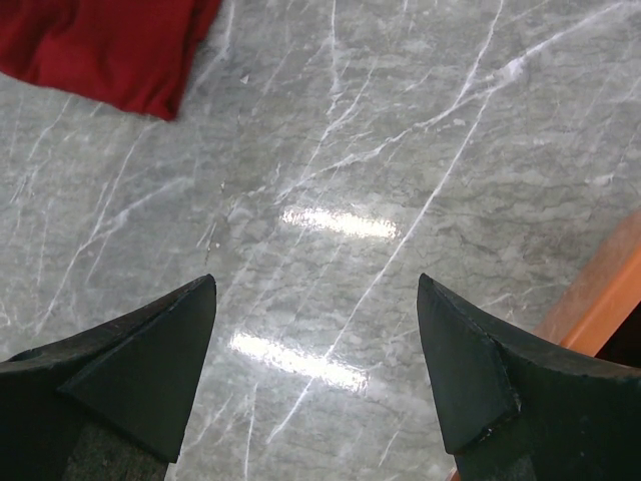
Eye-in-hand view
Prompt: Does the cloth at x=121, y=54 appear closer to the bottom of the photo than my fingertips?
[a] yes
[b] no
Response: [b] no

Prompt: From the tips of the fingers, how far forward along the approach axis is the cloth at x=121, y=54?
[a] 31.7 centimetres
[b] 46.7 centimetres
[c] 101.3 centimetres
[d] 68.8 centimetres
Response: [a] 31.7 centimetres

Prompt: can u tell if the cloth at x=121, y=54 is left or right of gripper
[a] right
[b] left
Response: [b] left

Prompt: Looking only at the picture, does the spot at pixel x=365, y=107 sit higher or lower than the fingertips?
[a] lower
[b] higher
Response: [b] higher

